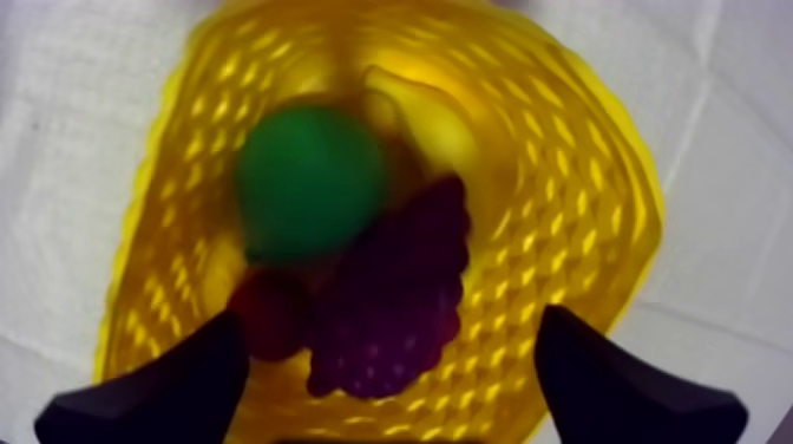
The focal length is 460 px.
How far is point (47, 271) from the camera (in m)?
0.213
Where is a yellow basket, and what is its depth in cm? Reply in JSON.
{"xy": [579, 167], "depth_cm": 19.0}
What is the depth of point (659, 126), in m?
0.254
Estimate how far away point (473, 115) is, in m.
0.218
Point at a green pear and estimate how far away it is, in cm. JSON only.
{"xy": [309, 177], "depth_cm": 17.2}
